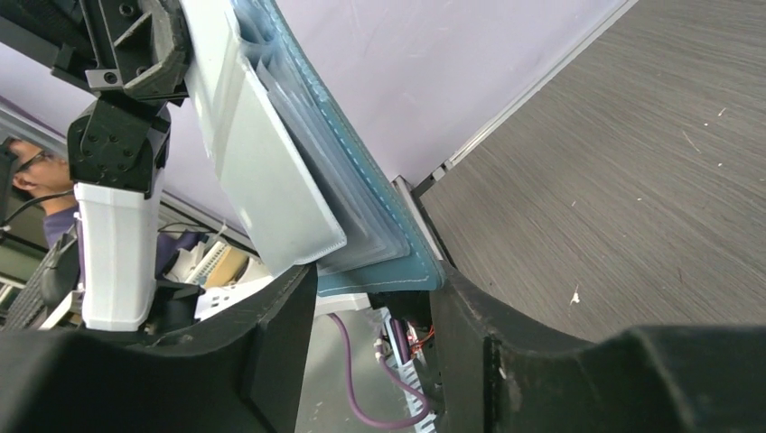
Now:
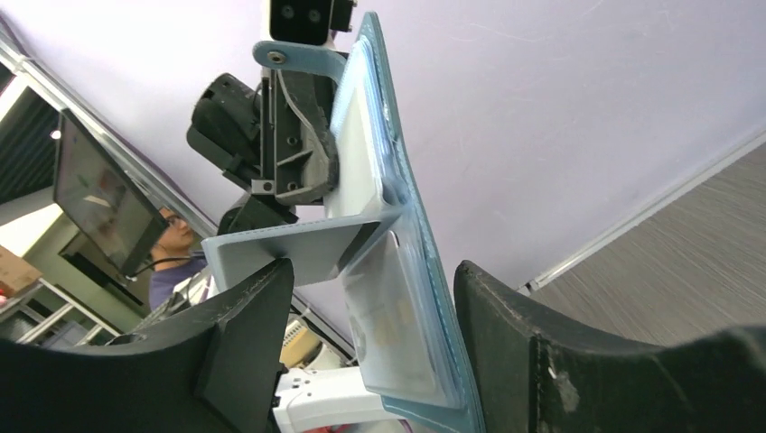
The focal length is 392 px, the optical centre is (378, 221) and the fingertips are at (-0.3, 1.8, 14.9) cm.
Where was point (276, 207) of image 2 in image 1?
[136, 109]
